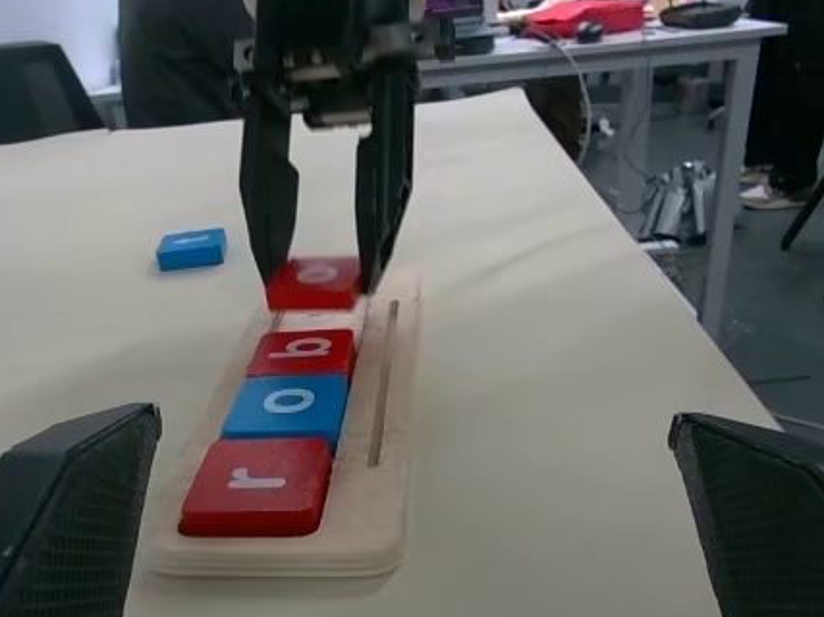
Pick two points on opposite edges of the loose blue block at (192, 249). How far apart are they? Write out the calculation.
True size ≈ 3.3 cm
Edge pixels: (158, 253), (225, 247)
Apparent size = sqrt((225 - 158)^2 + (253 - 247)^2) = 67 px
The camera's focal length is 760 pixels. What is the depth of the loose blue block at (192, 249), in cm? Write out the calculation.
Distance = focal length * true size / apparent size = 760 * 3.3 / 67 = 37.4 cm
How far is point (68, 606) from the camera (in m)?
0.071
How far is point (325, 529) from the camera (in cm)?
16.9
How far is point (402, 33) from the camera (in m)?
0.236
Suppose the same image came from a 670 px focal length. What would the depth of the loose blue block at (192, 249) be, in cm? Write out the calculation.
Distance = focal length * true size / apparent size = 670 * 3.3 / 67 = 33.0 cm
